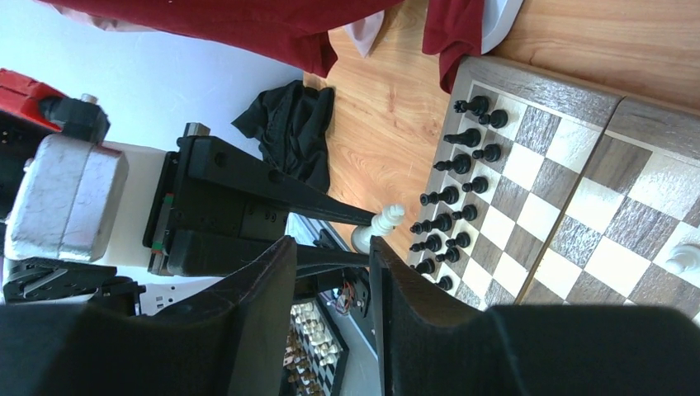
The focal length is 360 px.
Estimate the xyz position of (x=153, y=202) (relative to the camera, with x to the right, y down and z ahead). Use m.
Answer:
(-0.094, 0.003, 0.172)

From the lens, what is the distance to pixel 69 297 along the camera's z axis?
0.257 m

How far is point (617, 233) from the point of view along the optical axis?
0.230m

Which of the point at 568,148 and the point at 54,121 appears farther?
the point at 568,148

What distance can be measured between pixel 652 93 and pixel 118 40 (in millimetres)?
724

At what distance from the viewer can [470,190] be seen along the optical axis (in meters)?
0.313

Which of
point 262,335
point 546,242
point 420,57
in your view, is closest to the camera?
point 262,335

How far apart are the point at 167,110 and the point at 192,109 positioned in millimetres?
45

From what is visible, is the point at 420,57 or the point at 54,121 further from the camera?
the point at 420,57

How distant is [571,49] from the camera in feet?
0.870

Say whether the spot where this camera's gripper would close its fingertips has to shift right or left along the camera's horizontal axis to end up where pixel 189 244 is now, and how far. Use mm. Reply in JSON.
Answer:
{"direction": "left", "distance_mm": 67}

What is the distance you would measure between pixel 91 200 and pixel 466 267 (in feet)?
1.061

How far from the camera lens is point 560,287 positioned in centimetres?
26.9

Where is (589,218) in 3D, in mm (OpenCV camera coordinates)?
(168, 15, 243)

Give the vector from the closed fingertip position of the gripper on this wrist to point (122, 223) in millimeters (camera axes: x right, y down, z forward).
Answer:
(-97, -7, 12)

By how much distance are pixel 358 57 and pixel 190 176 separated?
42.6 centimetres

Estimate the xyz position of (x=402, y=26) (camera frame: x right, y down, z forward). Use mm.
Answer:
(69, -208, 435)

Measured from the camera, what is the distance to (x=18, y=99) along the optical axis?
12.8cm

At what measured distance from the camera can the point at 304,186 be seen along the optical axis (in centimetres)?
20.3

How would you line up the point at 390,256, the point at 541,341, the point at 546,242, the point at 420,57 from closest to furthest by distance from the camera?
the point at 541,341 < the point at 390,256 < the point at 546,242 < the point at 420,57

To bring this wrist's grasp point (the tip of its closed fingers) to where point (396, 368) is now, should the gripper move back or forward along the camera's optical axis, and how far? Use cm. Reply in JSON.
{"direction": "back", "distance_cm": 7.6}

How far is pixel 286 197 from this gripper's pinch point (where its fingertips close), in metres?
0.060

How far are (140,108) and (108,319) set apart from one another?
746mm

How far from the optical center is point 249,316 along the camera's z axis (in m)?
0.077

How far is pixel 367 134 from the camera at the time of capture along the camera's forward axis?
21.42 inches

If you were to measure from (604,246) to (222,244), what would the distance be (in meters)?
0.245

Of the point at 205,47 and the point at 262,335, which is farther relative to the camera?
the point at 205,47
